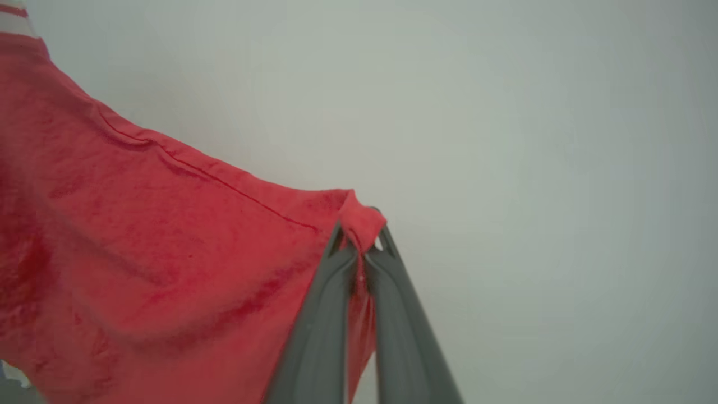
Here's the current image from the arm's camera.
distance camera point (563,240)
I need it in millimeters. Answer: 264
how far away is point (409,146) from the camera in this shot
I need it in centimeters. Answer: 27.2
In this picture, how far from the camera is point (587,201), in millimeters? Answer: 269
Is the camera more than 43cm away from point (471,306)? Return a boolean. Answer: False
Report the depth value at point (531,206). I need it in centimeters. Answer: 26.8
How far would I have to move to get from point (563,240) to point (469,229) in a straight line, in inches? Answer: 3.5
